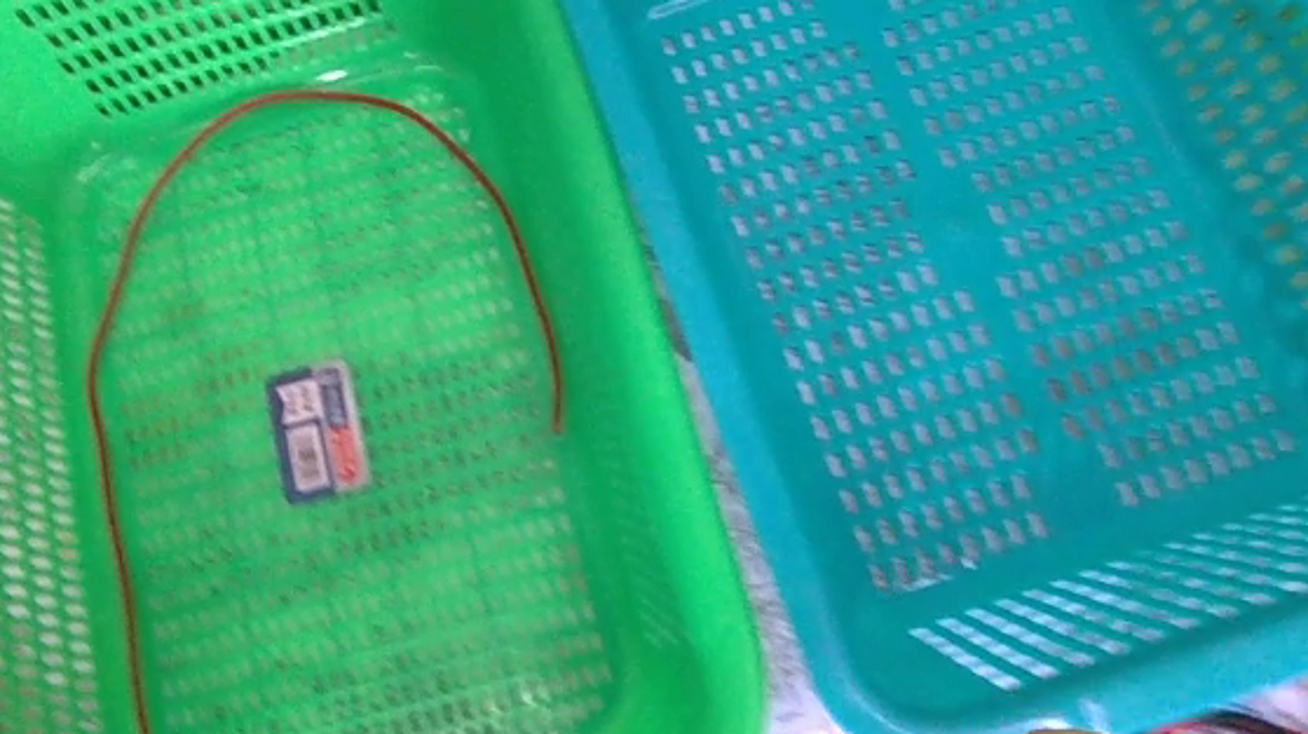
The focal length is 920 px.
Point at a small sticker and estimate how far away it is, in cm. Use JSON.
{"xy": [315, 409], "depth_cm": 37.0}
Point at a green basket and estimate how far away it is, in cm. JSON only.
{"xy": [465, 678], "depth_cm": 34.7}
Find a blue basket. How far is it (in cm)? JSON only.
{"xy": [981, 155], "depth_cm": 37.5}
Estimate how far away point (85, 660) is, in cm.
34.2
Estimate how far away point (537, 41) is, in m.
0.29
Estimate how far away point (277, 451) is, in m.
0.37
